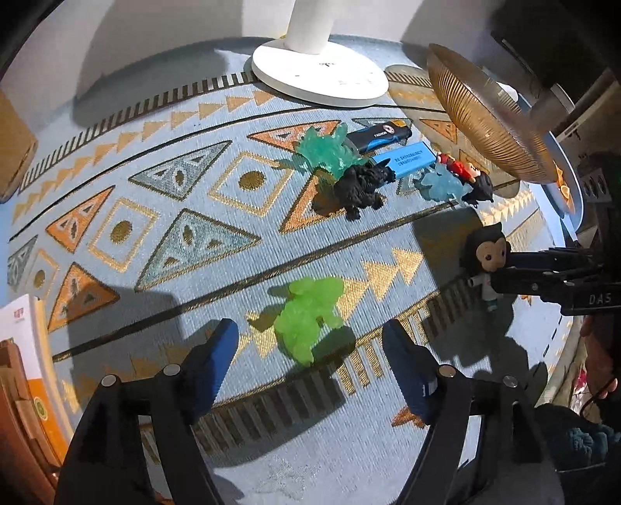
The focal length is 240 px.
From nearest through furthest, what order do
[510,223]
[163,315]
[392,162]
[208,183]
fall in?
1. [163,315]
2. [208,183]
3. [392,162]
4. [510,223]

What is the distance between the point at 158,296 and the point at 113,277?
4.0 centimetres

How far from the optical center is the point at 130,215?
0.430 ft

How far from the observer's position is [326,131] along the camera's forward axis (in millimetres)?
185

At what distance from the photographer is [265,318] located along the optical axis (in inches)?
5.21

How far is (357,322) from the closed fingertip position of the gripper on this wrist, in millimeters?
34

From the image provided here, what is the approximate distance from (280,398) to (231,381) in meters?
0.030

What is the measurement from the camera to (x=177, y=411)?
5.2cm

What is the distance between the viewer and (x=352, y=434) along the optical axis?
12.0cm

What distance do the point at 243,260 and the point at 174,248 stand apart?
46 millimetres

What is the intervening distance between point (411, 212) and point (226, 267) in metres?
0.145

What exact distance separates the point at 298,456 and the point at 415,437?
8.6 cm

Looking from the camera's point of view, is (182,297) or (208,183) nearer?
(182,297)

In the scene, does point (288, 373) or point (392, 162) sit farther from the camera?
point (392, 162)

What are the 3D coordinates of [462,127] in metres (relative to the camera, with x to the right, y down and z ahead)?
(0.187, -0.159, 0.211)

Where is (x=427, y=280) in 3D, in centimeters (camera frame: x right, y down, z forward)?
(8.9, 1.6, 16.2)

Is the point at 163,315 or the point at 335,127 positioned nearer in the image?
the point at 163,315

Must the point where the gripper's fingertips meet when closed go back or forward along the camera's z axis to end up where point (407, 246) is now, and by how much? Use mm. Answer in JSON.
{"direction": "forward", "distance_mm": 36}

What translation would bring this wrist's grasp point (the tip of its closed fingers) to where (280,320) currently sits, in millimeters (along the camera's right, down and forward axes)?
(-15, 0, 3)

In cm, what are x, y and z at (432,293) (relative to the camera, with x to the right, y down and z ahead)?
(9.3, 2.5, 16.0)

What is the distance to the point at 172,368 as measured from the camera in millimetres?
70

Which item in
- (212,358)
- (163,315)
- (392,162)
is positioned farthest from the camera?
(392,162)

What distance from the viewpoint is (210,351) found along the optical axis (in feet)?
0.270

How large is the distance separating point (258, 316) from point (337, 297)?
4.9cm

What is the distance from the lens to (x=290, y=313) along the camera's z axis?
0.443ft

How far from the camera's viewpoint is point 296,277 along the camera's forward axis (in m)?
0.143

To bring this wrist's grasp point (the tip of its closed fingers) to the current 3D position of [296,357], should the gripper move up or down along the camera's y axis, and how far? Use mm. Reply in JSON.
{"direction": "down", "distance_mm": 21}
